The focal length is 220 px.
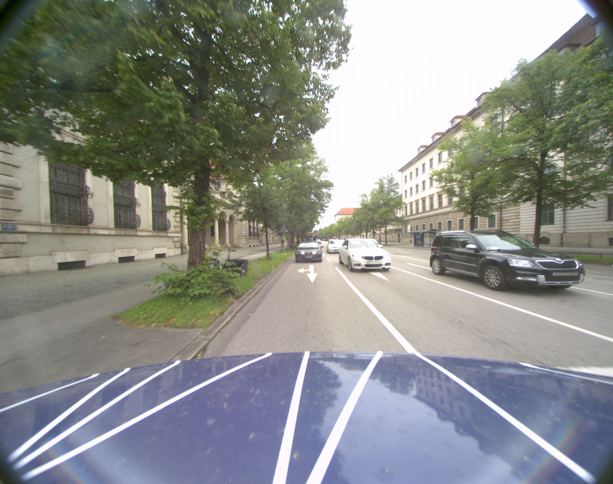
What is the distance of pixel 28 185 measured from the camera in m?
8.91

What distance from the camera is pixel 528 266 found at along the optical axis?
217 inches

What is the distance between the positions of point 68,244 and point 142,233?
4477 mm

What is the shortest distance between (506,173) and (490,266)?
51.9 ft

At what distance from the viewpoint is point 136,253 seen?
14244 millimetres

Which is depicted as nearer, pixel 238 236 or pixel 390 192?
pixel 238 236

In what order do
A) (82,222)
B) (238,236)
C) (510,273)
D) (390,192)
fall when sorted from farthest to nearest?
(390,192) → (238,236) → (82,222) → (510,273)

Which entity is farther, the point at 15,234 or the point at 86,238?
the point at 86,238

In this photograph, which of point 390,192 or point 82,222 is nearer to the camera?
point 82,222

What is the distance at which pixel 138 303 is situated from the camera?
5.47m

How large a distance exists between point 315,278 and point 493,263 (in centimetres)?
577

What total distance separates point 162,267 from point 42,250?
4.49m

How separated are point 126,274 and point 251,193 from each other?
7334mm

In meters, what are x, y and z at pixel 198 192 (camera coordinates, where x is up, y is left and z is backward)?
(1.29, 2.69, -5.32)

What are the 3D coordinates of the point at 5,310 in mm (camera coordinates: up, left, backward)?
(-1564, 7123, -5067)

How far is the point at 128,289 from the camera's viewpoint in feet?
23.2

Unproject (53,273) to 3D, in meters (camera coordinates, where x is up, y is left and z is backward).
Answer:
(-1.29, 11.38, -9.63)

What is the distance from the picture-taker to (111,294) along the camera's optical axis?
6486 millimetres

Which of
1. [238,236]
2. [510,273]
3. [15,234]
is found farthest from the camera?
[238,236]

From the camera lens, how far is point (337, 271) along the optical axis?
35.3 ft

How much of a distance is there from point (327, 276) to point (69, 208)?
12.6 metres

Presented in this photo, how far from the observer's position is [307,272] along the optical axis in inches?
409

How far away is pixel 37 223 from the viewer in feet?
30.1
